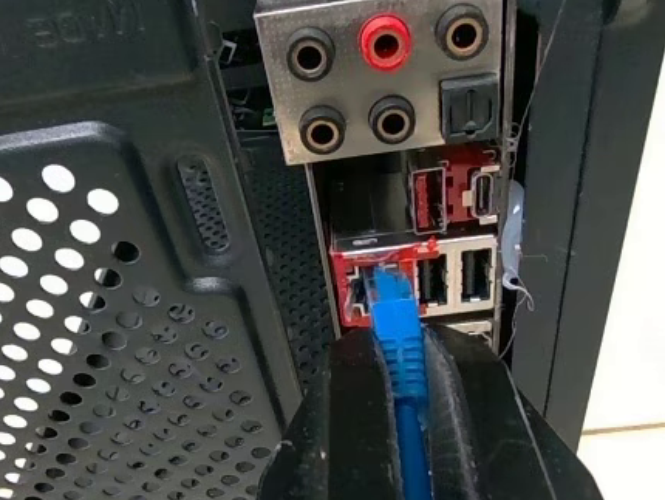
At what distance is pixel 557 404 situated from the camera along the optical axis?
145 millimetres

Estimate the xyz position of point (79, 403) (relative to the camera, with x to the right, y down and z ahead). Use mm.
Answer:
(-56, 34, 133)

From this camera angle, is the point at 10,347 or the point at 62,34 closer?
the point at 62,34

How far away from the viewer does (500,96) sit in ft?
0.326

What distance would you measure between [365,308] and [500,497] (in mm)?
68

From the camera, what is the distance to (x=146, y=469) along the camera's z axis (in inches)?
5.91

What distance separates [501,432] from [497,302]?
0.203ft

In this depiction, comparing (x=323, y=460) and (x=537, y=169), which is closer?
(x=323, y=460)

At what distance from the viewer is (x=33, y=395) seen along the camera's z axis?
0.130m

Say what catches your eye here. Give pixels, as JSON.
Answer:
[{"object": "mesh vent", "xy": [33, 370]}, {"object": "port", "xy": [368, 291]}, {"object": "blue ethernet cable", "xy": [409, 429]}]

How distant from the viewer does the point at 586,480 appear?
63 mm

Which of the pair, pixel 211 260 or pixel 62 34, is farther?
pixel 211 260

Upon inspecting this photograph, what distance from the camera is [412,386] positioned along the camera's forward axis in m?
0.090

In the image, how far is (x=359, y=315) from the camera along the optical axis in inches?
4.98

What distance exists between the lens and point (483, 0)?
0.090 metres

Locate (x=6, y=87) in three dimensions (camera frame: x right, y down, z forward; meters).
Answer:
(-0.047, -0.023, 0.090)

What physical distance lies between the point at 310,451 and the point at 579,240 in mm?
75
